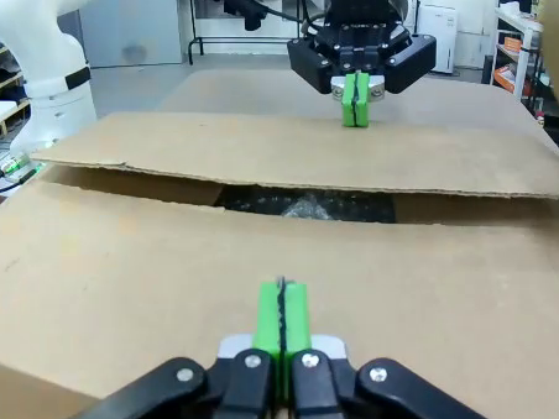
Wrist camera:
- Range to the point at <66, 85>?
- 62.8 centimetres
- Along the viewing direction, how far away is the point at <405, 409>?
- 9.1 centimetres
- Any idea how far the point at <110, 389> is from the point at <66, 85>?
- 62.1 centimetres
